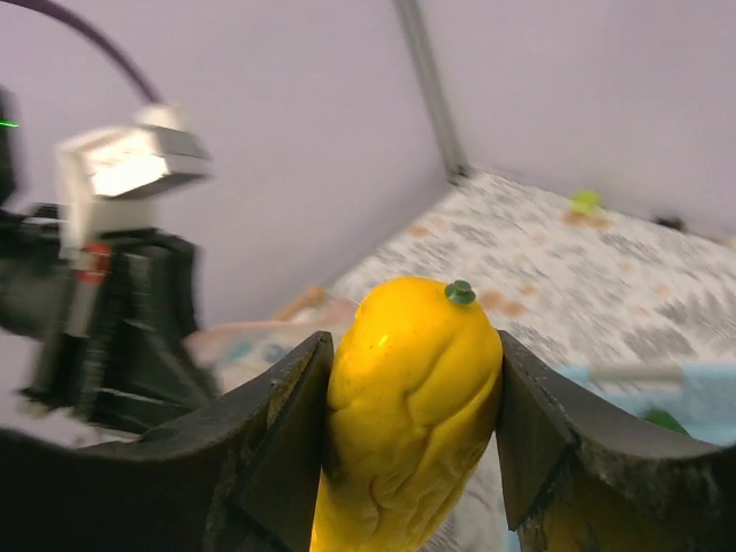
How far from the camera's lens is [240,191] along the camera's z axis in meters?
0.786

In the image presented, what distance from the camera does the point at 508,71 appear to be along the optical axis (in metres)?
0.740

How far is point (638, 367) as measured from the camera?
1.425ft

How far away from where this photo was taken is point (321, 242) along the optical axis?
90.3 cm

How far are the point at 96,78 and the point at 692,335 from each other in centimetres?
76.5

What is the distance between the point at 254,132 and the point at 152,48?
167mm

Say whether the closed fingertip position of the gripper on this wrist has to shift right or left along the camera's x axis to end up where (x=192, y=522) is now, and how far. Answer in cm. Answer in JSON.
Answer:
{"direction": "left", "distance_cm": 3.3}

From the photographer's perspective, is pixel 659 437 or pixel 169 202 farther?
pixel 169 202

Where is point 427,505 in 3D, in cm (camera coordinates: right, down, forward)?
(1.5, 5.7, 12.2)

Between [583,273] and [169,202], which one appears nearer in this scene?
[583,273]

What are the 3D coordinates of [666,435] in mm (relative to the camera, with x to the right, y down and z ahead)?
(43, 23, 68)

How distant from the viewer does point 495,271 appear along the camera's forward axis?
0.719 m

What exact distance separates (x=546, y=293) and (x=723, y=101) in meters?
0.299

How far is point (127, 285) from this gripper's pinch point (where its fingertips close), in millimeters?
173

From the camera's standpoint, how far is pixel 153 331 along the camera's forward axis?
0.264 meters

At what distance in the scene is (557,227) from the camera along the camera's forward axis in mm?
740

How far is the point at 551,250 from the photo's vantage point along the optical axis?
0.709 metres

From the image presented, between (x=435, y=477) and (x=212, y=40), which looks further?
(x=212, y=40)

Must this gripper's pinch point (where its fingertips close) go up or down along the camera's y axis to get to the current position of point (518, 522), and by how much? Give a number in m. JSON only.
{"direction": "down", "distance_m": 0.031}

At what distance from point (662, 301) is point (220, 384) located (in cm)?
52.7

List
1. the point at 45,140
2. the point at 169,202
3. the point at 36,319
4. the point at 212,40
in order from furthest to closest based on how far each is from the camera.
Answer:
the point at 169,202 > the point at 212,40 > the point at 45,140 > the point at 36,319

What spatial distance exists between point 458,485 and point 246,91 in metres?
0.714

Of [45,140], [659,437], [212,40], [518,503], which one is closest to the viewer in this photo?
[659,437]

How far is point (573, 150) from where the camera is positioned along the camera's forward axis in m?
0.736

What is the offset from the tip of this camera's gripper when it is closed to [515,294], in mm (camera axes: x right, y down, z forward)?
(191, 6, 522)

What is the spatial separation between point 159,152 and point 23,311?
112mm

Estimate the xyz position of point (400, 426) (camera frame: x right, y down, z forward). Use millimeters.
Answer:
(7, 33, 109)
